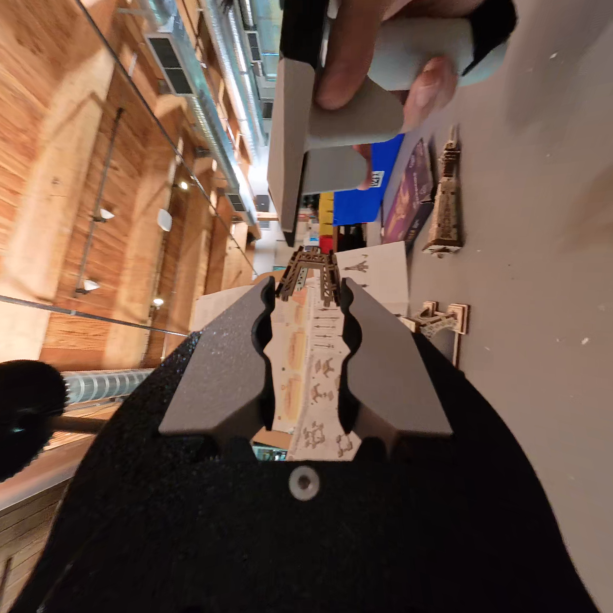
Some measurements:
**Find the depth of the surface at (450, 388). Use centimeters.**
~7.4 cm.

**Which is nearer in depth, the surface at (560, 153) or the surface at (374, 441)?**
The surface at (374, 441).

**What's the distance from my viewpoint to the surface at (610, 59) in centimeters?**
~11.8 cm.

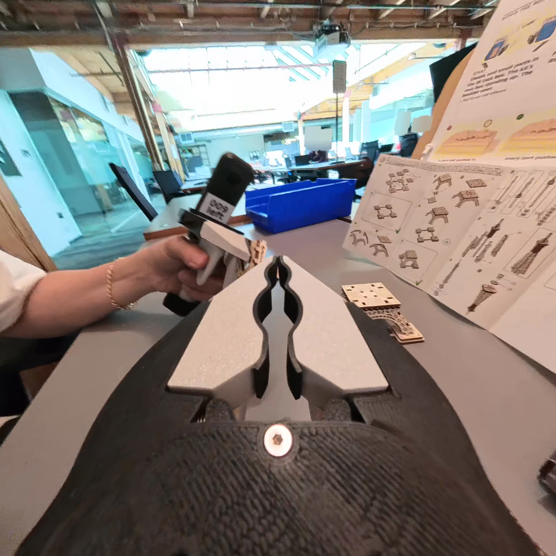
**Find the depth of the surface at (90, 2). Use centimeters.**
~315.0 cm.

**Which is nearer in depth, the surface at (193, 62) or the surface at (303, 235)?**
The surface at (303, 235).

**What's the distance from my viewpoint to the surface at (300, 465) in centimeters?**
~4.6 cm.

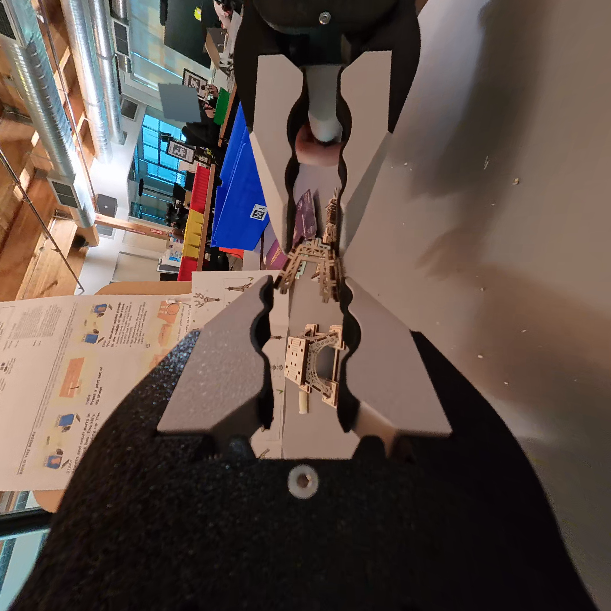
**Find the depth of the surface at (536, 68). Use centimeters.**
~14.8 cm.

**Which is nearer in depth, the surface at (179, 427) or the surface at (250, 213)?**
The surface at (179, 427).

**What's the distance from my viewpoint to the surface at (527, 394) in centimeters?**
~12.9 cm.

